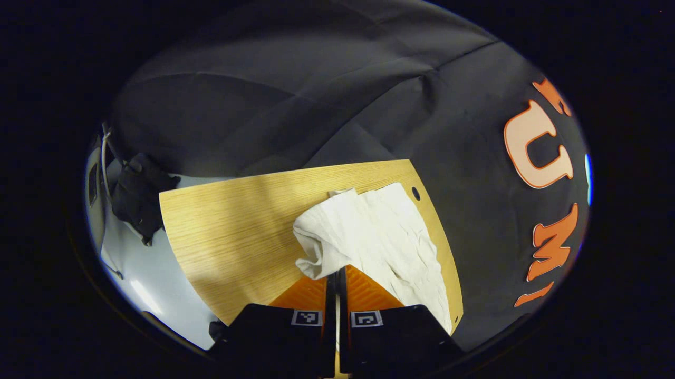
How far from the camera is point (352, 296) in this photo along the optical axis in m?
0.085

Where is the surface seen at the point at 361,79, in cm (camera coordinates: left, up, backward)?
(-7.8, 40.8, -42.0)

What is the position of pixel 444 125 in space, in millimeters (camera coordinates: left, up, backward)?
(-409, 291, -501)

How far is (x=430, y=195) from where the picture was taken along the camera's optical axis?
2.146 ft

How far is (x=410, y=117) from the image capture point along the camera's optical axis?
54.8 cm

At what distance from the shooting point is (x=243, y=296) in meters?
0.132

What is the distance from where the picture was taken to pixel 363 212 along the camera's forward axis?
314mm

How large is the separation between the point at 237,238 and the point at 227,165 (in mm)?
614

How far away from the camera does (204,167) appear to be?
0.553m

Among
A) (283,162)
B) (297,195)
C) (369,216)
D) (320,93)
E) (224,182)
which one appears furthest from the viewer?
(283,162)

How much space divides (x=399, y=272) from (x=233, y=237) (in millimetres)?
308

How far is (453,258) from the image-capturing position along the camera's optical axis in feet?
1.992

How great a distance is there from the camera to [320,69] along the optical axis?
0.347m

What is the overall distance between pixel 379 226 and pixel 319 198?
0.147 meters

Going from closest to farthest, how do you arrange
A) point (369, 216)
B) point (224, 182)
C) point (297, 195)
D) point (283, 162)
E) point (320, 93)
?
1. point (224, 182)
2. point (297, 195)
3. point (369, 216)
4. point (320, 93)
5. point (283, 162)

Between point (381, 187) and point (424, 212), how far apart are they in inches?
9.89

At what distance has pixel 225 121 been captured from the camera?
388mm

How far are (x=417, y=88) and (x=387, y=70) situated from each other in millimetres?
148

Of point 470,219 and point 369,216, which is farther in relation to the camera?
point 470,219

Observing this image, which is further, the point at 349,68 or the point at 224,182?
the point at 349,68

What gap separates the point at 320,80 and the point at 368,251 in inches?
19.99

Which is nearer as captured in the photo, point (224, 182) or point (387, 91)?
point (224, 182)

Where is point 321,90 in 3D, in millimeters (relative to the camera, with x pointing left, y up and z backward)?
(47, 352, -422)
